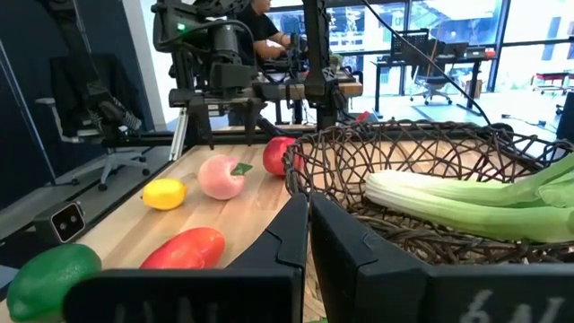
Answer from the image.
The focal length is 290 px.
Distance (the surface at (254,122), the surface at (315,47)): 10.5 in.
Distance (the surface at (14,110), the surface at (501,93)): 228.5 in.
Distance (the surface at (137,250), the surface at (118,132)): 22.2 in.
the surface at (55,163) distance from viewpoint: 111.2 in.
